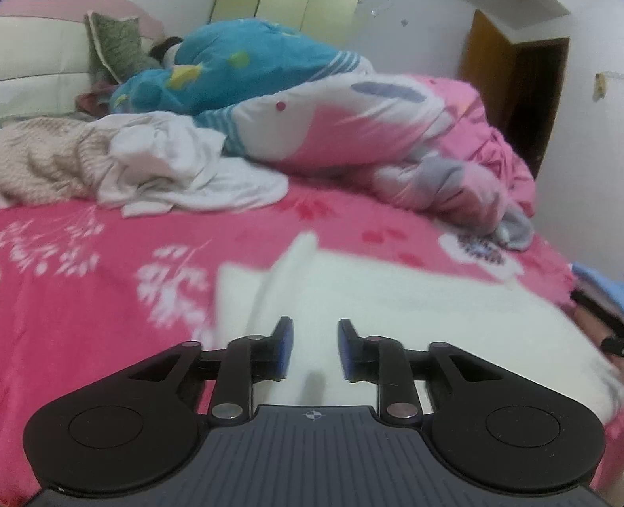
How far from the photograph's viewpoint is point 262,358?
0.09 metres

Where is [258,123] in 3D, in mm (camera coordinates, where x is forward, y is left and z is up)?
(571, 112, 270)

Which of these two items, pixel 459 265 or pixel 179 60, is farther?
pixel 179 60

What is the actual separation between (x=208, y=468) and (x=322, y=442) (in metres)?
0.02

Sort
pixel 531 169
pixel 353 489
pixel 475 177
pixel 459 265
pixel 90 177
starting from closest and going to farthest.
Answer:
pixel 353 489
pixel 90 177
pixel 459 265
pixel 475 177
pixel 531 169

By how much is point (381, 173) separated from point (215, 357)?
2.091 feet

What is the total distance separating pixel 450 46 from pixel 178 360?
9.579 ft

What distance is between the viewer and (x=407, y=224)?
591 mm

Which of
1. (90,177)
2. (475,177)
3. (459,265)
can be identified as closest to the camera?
(90,177)

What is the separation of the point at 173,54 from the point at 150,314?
3.157 ft

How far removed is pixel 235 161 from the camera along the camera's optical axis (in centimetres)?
57.9

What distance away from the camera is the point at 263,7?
5.002 ft

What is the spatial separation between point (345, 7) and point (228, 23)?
158.5 centimetres

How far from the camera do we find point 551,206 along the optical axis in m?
1.53

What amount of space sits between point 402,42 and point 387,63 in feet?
0.82

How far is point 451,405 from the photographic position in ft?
0.20

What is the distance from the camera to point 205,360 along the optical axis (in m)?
0.09

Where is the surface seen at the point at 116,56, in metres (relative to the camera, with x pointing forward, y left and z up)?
(0.671, 0.658, 0.667)

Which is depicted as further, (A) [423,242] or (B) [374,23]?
(B) [374,23]

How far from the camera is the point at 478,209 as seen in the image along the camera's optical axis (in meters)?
0.58

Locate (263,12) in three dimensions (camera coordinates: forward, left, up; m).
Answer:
(1.542, 0.343, 1.676)

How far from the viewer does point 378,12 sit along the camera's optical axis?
185.4cm

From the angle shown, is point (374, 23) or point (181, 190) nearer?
point (181, 190)
